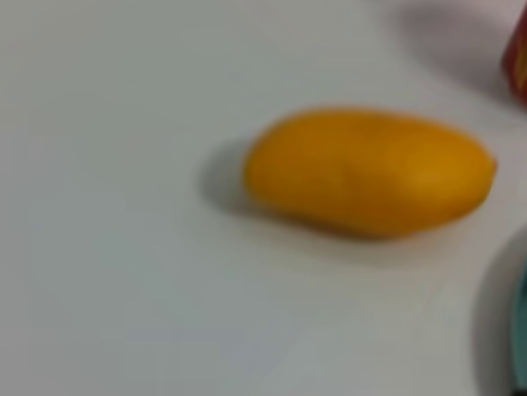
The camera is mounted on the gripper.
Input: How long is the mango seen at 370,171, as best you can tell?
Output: 12.1 centimeters
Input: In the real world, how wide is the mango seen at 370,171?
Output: 6.3 centimeters
